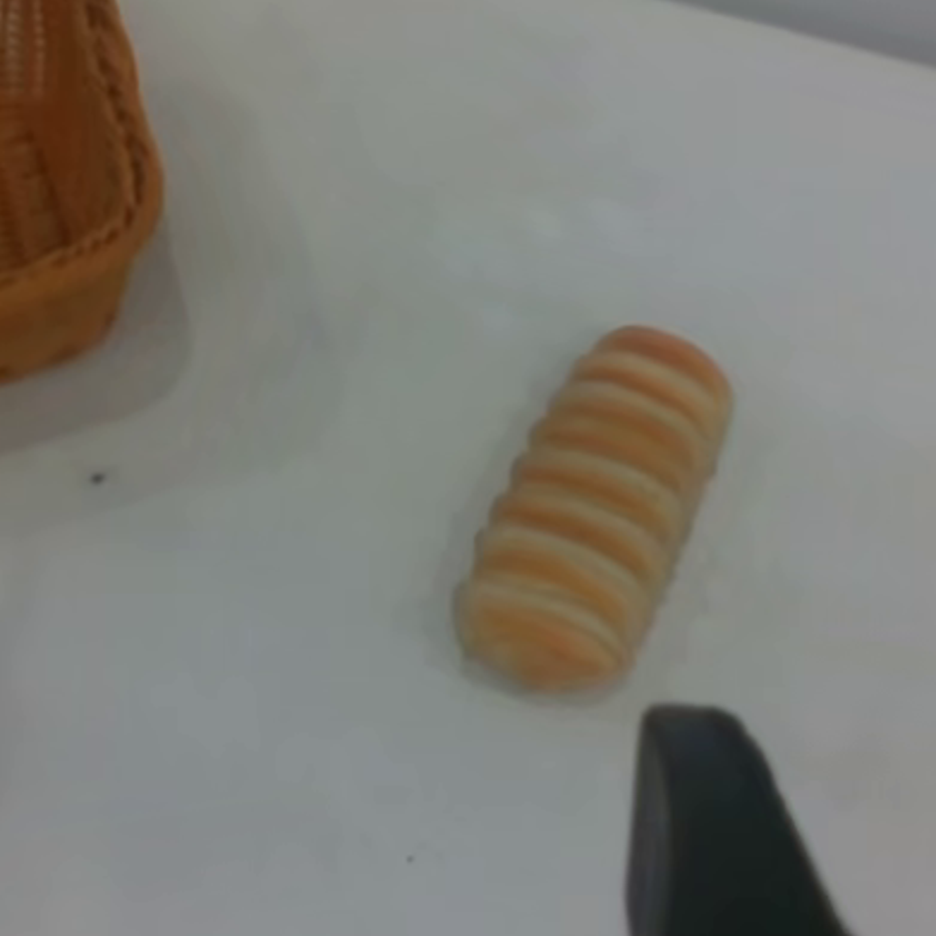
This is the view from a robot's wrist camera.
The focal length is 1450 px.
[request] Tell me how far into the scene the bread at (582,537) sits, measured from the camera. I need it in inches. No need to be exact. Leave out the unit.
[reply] 19
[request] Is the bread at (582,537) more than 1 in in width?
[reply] yes
